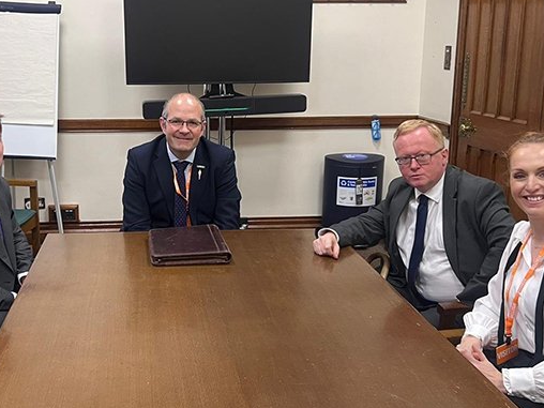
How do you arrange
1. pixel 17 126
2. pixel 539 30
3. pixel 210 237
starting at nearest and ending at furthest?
1. pixel 210 237
2. pixel 539 30
3. pixel 17 126

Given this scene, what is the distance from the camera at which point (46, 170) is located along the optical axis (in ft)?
14.4

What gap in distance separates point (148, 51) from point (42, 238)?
4.87 feet

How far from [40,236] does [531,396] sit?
140 inches

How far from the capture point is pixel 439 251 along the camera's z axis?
2.36 meters

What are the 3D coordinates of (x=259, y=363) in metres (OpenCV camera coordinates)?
(-0.03, 0.34, 1.42)

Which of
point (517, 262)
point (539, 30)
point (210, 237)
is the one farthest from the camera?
point (539, 30)

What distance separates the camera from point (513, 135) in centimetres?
352

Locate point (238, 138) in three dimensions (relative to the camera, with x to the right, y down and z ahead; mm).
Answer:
(-235, -452, 4594)

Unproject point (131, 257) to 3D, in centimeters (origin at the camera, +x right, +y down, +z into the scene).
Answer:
(-46, 17, 212)

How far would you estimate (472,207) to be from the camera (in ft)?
7.49

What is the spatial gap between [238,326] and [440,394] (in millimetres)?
497

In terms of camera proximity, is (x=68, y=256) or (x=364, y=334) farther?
(x=68, y=256)

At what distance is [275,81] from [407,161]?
6.81 feet

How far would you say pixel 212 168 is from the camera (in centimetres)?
282

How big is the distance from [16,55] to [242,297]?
2.87m

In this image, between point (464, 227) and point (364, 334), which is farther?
point (464, 227)

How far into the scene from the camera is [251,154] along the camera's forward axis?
4.63 metres

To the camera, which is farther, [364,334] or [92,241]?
[92,241]

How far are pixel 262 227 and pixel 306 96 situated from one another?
3.13 ft

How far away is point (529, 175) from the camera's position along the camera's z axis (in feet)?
5.71

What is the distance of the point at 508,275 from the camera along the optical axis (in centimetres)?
187

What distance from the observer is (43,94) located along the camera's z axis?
4.02 m
